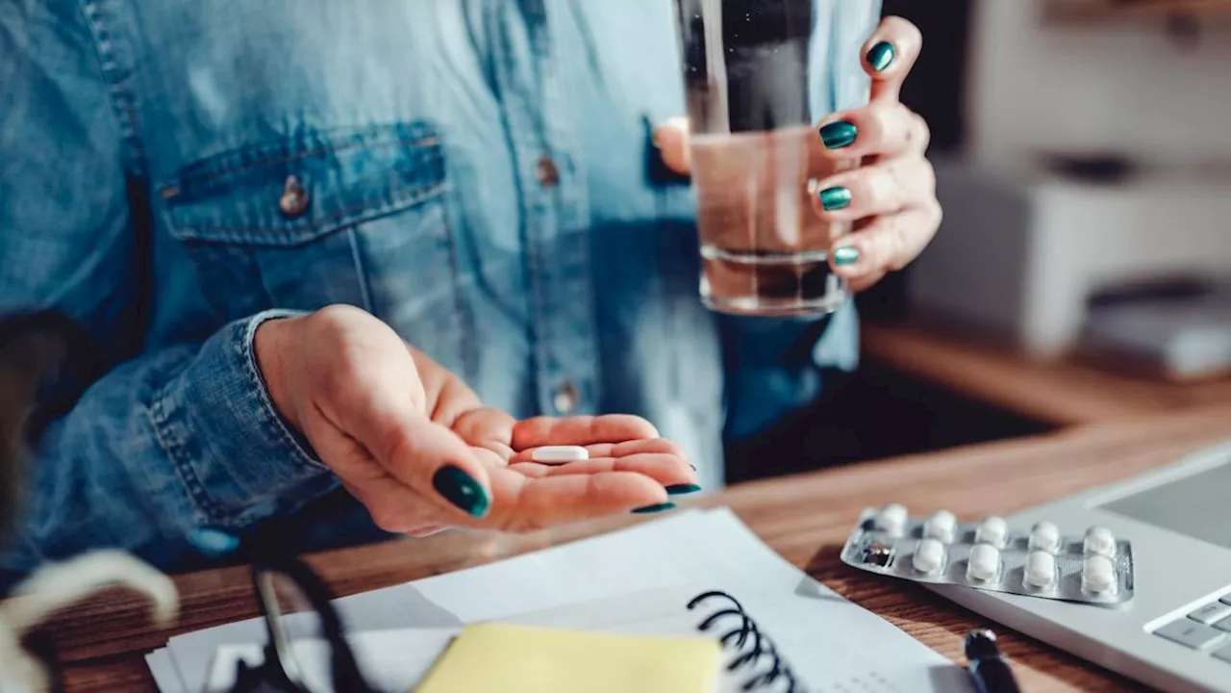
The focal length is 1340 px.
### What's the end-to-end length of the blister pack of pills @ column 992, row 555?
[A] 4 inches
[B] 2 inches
A

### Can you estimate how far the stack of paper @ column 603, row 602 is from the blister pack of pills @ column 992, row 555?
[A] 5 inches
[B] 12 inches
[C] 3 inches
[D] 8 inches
A

